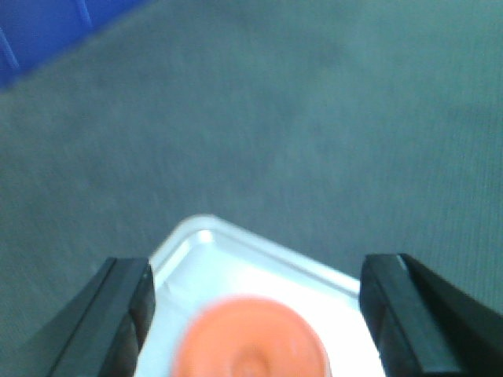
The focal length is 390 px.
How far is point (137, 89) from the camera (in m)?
0.371
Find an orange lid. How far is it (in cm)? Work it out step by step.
Location: (253, 339)
Edge pixels: (185, 337), (317, 337)
Size in the image = 317 - 185 = 132 px
True size ≈ 4.0 cm
Depth = focal length · true size / size in the image = 390 · 4.0 / 132 = 11.8 cm
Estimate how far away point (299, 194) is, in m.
0.266
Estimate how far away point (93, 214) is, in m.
0.258
